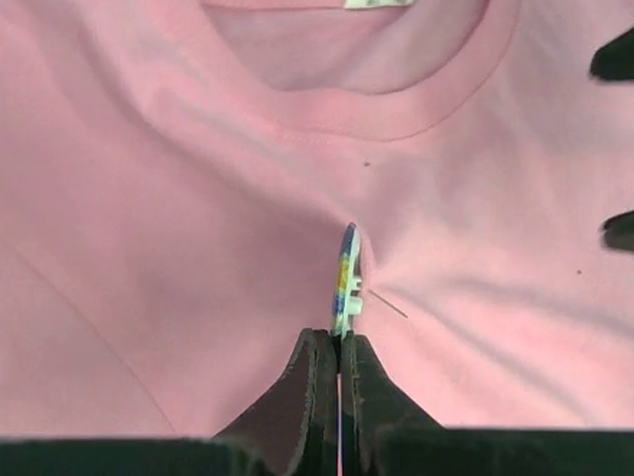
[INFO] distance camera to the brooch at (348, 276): 13.7 cm
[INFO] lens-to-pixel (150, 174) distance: 19.4 cm
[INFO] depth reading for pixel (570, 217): 26.3 cm
